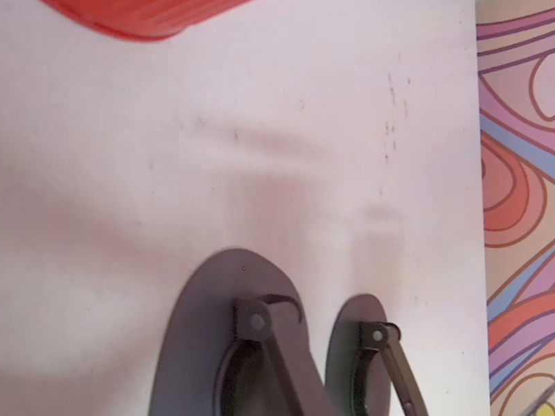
Question: Which one is closer up, pixel (226,210) or pixel (118,240)?
Answer: pixel (118,240)

Question: Given pixel (448,353) and pixel (266,160), return the one closer to the camera.
Answer: pixel (266,160)

Question: Which lies at the greater depth: pixel (546,176) or pixel (356,86)?
Answer: pixel (546,176)

Question: distance camera pixel (269,216)
I need it in centimetres.
Answer: ~16.4 cm

Question: Could you work out the distance between pixel (356,86) and pixel (226,210) (centimetres)?
Answer: ~12.6 cm

Question: Distance, pixel (266,160) to pixel (448,353) (centimetres)?
Answer: ~28.7 cm

